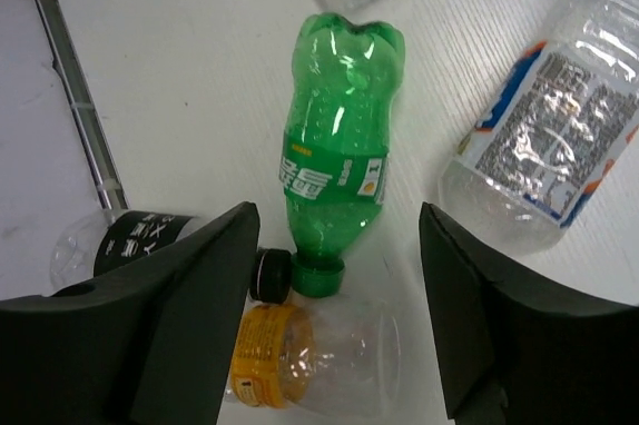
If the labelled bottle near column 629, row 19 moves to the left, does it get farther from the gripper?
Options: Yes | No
No
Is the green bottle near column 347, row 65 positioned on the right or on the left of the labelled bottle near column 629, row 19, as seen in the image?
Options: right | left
left
